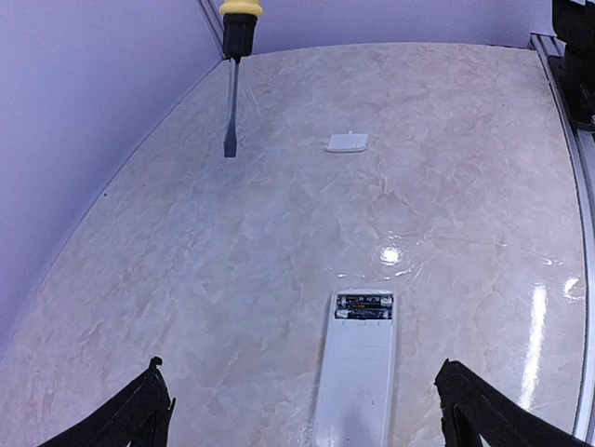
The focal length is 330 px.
| range to the spot at <297, 380> | 24 centimeters. |
| sensor-to-spot at <380, 329> distance | 23 centimeters. |
| farther one between the spot at <254, 186> and the spot at <193, 358> | The spot at <254, 186>. |
| camera-to-spot at <474, 157> distance | 32 centimeters. |
